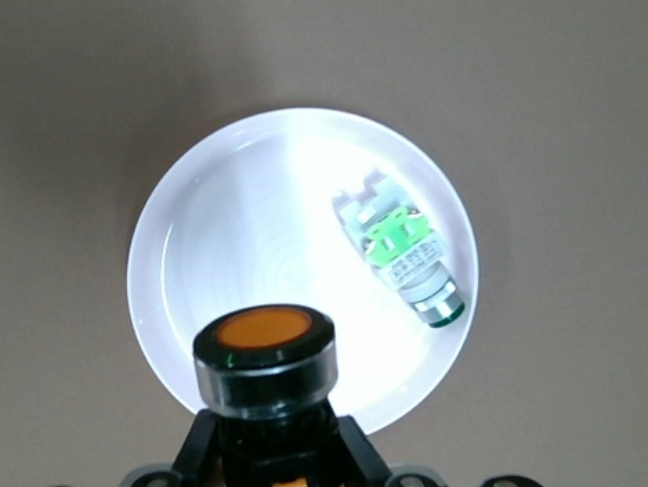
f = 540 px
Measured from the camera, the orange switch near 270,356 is 4.9 in away.
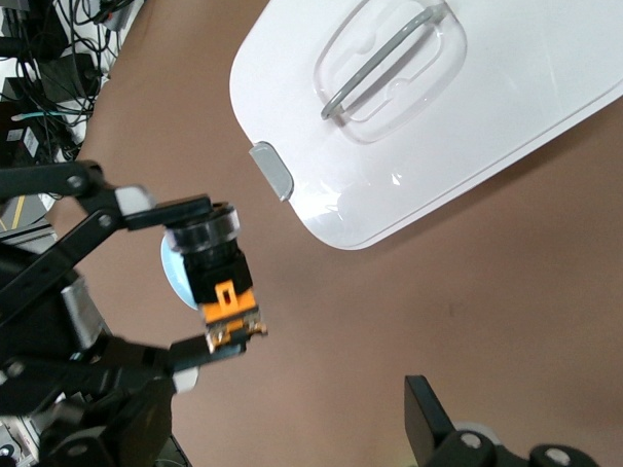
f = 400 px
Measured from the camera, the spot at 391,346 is 23.7 in away.
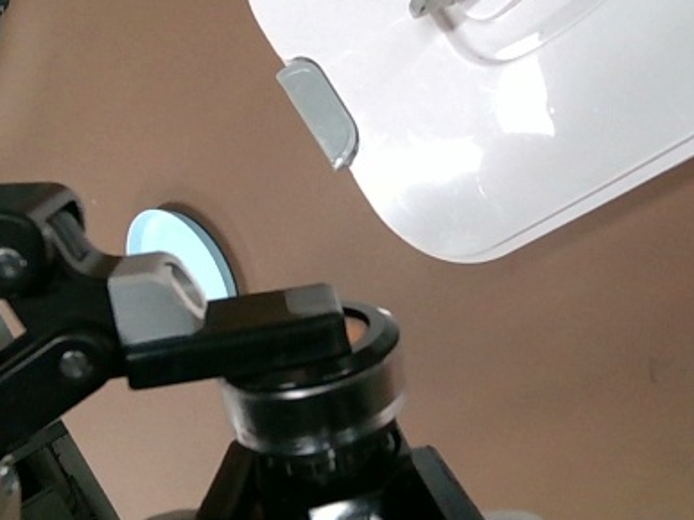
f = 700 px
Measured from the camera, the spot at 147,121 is 30.1 in away.
